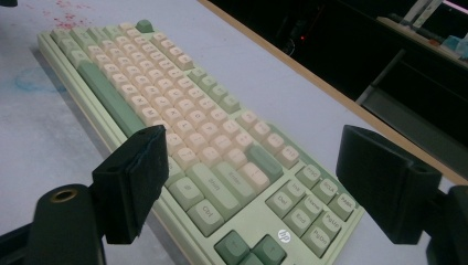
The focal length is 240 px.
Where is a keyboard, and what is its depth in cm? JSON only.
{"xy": [252, 207], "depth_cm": 19.1}
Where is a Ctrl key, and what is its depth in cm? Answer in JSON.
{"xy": [203, 213], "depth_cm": 16.9}
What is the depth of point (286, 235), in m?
0.182
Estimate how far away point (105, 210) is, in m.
0.066
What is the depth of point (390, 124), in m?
1.519
